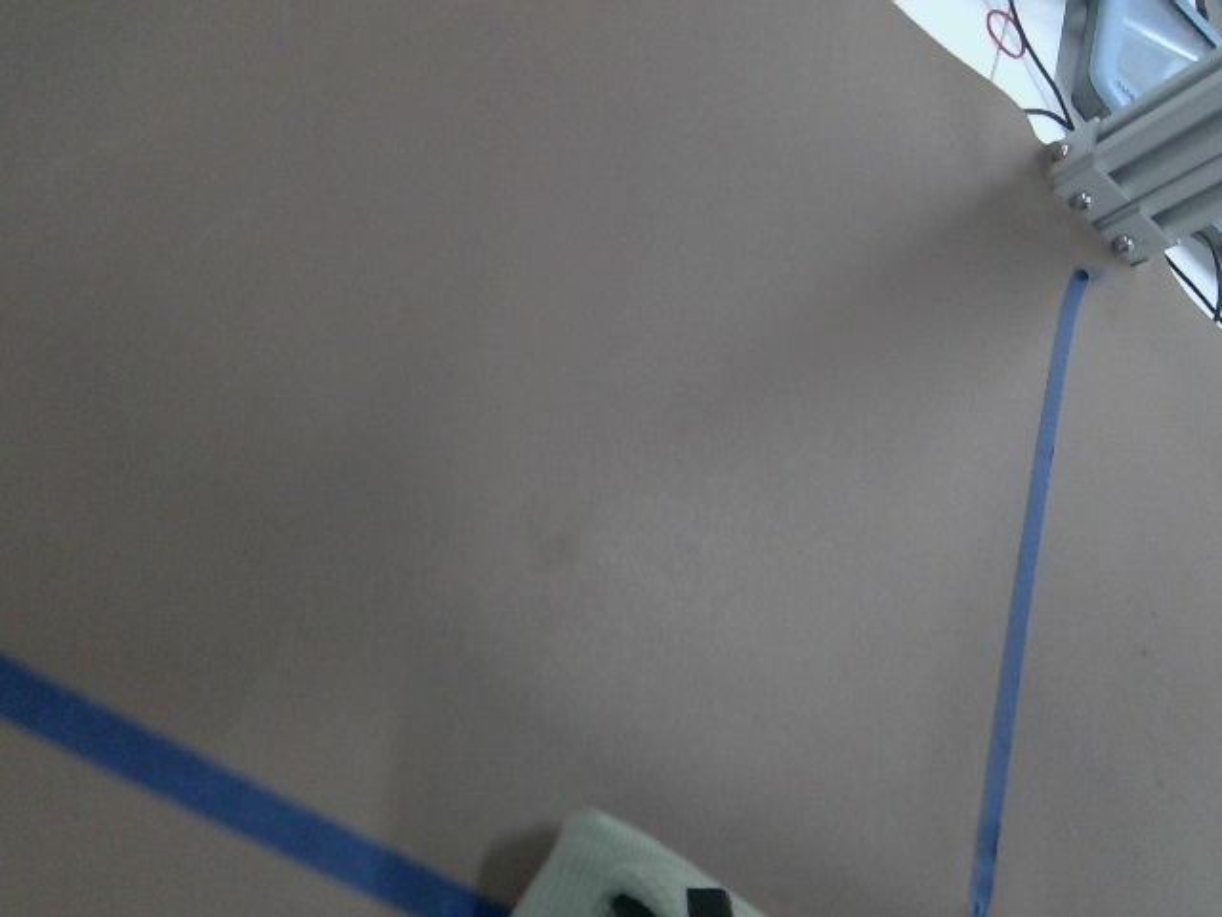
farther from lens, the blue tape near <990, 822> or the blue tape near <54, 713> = the blue tape near <990, 822>
